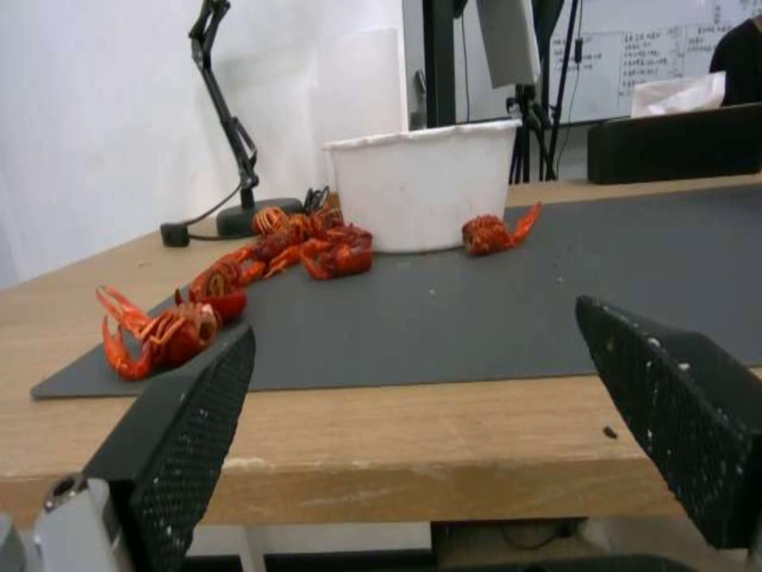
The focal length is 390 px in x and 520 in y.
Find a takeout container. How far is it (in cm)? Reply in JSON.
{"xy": [409, 187], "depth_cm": 37.3}
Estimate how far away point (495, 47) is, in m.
1.426
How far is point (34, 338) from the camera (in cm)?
31.9
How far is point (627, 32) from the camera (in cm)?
228.3
